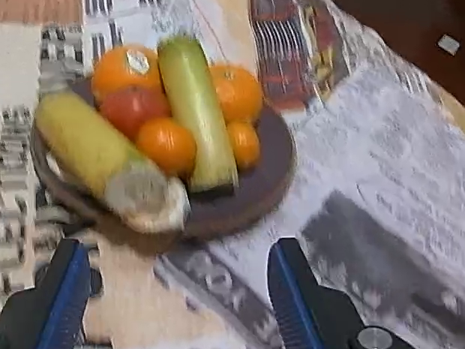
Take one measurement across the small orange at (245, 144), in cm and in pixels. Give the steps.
Physical size ~ 3.4 cm
Edge pixels: (239, 121), (252, 167)
Apparent size = sqrt((252 - 239)**2 + (167 - 121)**2) = 48 px
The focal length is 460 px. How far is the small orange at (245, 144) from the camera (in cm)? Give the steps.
Depth = focal length * physical size / apparent size = 460 * 3.4 / 48 = 32.6 cm
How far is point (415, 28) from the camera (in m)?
1.75
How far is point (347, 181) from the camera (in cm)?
33.8
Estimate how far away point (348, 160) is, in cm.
35.4
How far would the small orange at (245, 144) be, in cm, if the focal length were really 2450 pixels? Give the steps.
Depth = focal length * physical size / apparent size = 2450 * 3.4 / 48 = 173.5 cm
